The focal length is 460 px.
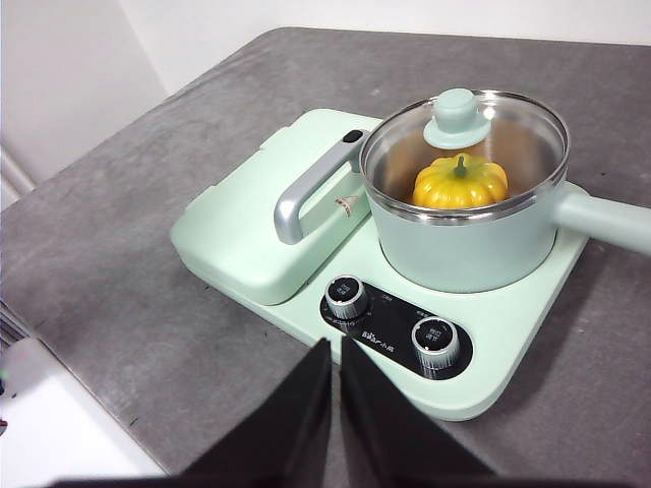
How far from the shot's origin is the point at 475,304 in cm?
36.3

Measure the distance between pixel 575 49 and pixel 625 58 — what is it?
7.3 cm

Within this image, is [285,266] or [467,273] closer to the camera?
[467,273]

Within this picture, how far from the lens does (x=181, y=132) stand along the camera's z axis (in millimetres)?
822

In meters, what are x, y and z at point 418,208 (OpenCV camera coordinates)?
(0.060, -0.024, 0.327)

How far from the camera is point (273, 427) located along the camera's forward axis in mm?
79

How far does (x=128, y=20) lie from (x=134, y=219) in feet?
3.54

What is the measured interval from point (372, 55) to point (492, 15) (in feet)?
0.69

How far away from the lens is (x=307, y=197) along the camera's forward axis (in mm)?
410

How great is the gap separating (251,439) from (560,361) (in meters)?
0.36

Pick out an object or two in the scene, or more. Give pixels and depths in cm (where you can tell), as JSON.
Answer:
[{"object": "glass lid", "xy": [463, 137]}, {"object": "pumpkin", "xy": [460, 183], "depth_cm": 38.9}]

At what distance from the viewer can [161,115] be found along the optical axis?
89.3cm

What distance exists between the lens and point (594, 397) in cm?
34.6

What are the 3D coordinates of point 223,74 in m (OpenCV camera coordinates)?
(-0.231, -0.351, 0.962)

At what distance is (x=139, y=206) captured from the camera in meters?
0.69

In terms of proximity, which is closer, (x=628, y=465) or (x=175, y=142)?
(x=628, y=465)

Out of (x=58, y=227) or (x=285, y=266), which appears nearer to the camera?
(x=285, y=266)

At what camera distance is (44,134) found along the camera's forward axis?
1.39 m
